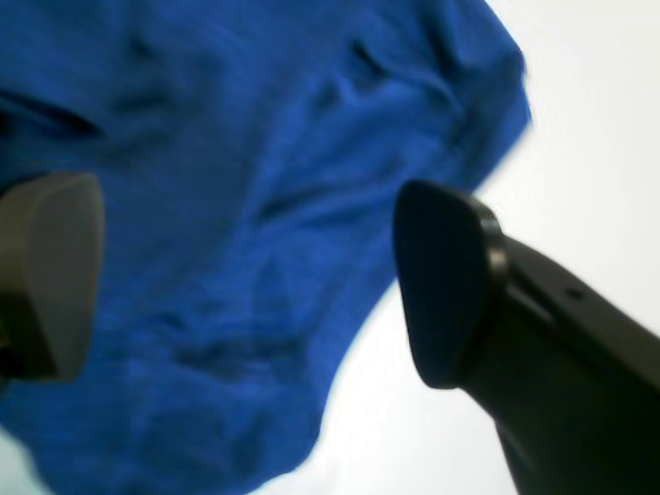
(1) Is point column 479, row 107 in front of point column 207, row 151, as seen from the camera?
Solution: No.
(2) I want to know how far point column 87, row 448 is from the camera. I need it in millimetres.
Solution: Depth: 157mm.
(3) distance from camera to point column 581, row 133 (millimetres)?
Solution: It's roughly 255mm from the lens.
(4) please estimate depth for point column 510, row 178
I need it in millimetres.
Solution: The camera is 237mm from point column 510, row 178.
